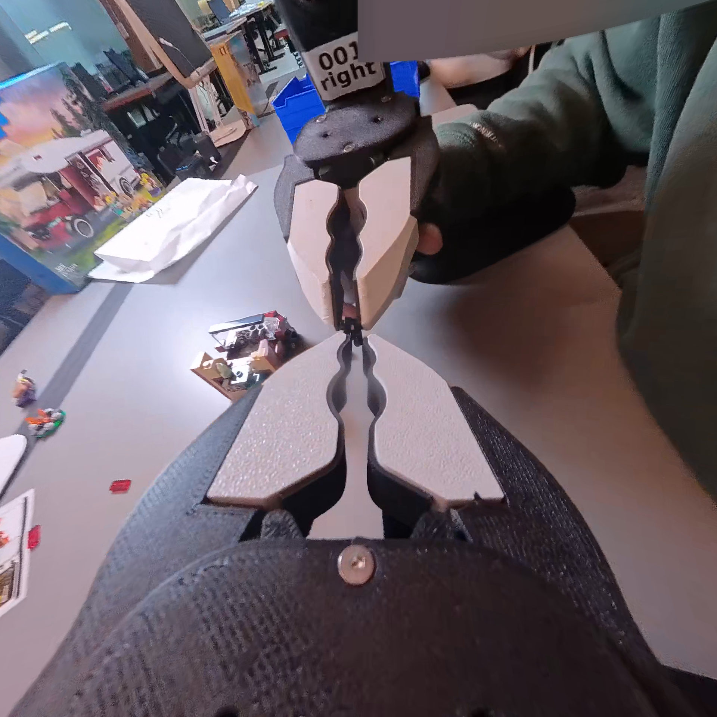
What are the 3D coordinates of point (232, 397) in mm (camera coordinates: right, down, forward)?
(-107, 33, 255)

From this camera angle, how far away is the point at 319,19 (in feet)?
0.468

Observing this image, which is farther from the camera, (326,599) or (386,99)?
(386,99)

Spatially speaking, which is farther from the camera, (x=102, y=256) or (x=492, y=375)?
(x=102, y=256)

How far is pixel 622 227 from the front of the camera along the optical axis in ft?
1.159

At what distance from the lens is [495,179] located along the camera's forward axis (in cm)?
25.9

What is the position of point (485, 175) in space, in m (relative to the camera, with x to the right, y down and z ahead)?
(0.106, -0.153, 0.252)

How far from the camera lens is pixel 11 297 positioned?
162.7 centimetres

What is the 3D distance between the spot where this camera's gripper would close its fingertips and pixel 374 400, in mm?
47

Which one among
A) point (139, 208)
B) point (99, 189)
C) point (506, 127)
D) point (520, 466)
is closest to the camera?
point (520, 466)

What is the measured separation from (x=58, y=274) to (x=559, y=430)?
0.685 meters

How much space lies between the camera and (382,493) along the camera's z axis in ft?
0.239

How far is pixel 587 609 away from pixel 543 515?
15 millimetres

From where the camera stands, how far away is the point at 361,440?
0.721 feet

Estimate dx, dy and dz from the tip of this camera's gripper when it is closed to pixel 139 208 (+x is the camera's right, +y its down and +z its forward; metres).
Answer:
(-0.408, -0.271, 0.417)

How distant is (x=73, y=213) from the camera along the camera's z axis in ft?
1.574

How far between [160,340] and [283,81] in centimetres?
146.4

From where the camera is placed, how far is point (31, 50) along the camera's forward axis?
3553mm

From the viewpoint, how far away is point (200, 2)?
4.258 metres

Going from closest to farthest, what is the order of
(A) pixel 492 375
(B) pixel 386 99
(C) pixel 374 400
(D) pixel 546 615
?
(D) pixel 546 615, (C) pixel 374 400, (B) pixel 386 99, (A) pixel 492 375

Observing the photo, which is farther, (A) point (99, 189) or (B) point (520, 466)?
(A) point (99, 189)

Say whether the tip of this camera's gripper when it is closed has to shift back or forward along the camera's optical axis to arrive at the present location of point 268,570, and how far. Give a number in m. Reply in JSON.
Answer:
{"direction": "back", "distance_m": 0.095}

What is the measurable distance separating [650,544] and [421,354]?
0.166m

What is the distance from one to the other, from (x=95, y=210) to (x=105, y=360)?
0.315 meters

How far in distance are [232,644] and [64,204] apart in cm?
67.5

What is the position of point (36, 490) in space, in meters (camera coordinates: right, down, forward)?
(-0.295, 0.121, 0.276)

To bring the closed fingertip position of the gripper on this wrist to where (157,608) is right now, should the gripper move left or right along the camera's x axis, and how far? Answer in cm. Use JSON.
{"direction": "left", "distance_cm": 2.9}
